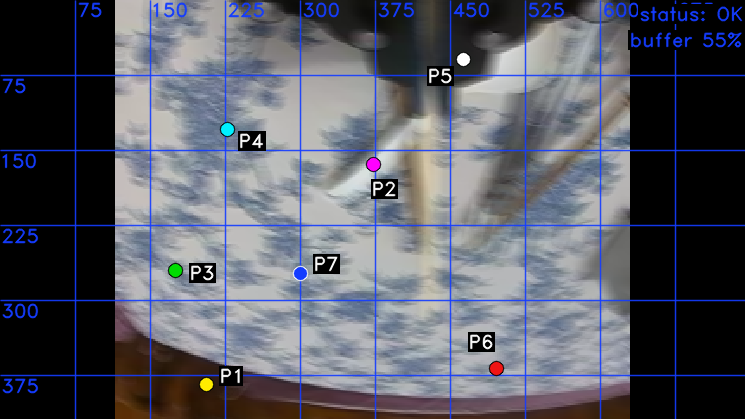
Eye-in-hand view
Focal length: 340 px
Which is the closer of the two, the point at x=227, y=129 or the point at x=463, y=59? The point at x=463, y=59
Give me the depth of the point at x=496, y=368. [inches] Around 16.8 in
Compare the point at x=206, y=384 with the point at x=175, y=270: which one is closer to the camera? The point at x=175, y=270
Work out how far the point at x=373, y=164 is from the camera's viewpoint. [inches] Around 7.7 in
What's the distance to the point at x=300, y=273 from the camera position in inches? Around 11.4 in
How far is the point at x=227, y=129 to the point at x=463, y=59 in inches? Around 6.4 in
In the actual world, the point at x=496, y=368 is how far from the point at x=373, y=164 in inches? Around 15.3 in
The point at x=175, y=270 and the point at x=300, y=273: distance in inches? Around 5.9 in
